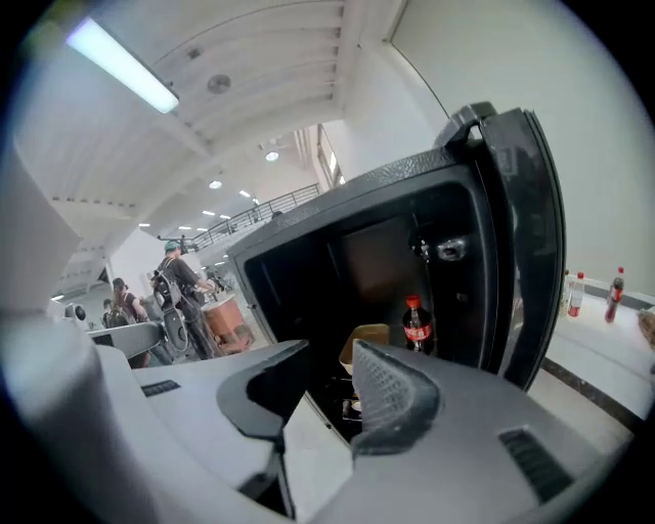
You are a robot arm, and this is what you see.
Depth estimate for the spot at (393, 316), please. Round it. 53 centimetres
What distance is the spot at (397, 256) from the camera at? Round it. 47 centimetres
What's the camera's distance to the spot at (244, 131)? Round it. 179 centimetres
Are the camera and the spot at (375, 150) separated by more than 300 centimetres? no
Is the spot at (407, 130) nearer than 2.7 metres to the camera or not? yes
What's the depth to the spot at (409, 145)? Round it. 119 centimetres
